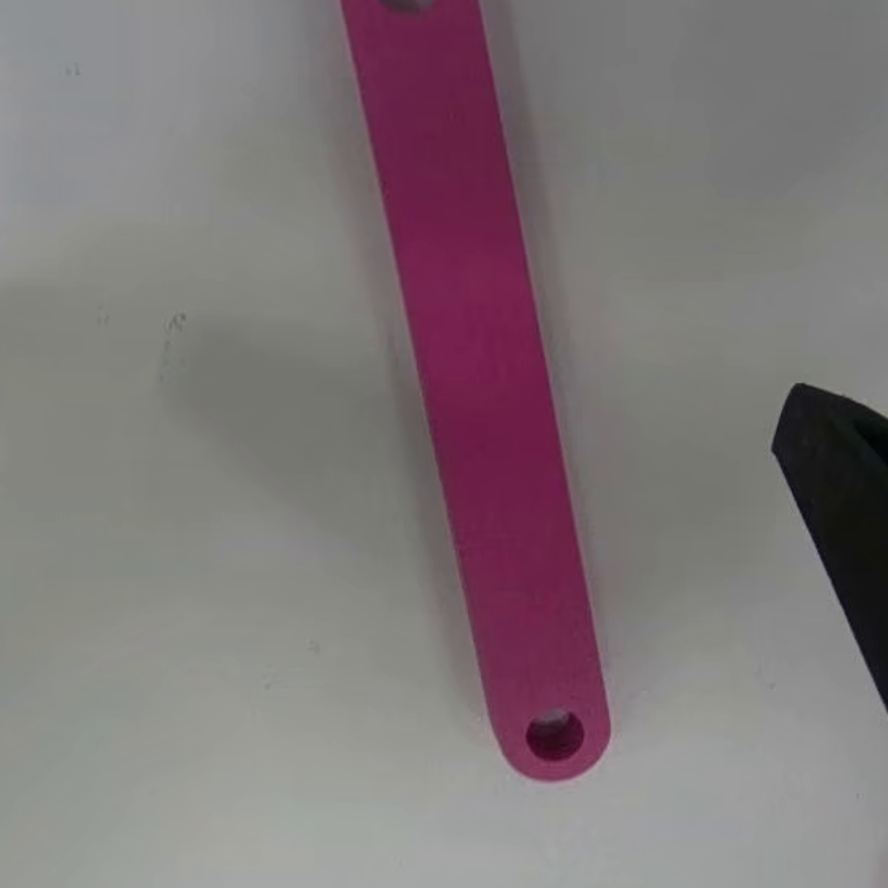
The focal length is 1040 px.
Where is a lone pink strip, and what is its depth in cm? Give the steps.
Position in the image: (473, 361)
Opposite edges: (416, 358), (540, 334)
Apparent span = sqrt((540 - 416)^2 + (358 - 334)^2) = 126 px
Real span: about 1.8 cm
Depth = focal length * real span / apparent span = 1040 * 1.8 / 126 = 14.9 cm
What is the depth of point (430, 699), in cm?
16.8
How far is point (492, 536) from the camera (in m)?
0.16
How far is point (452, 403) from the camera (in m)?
0.15
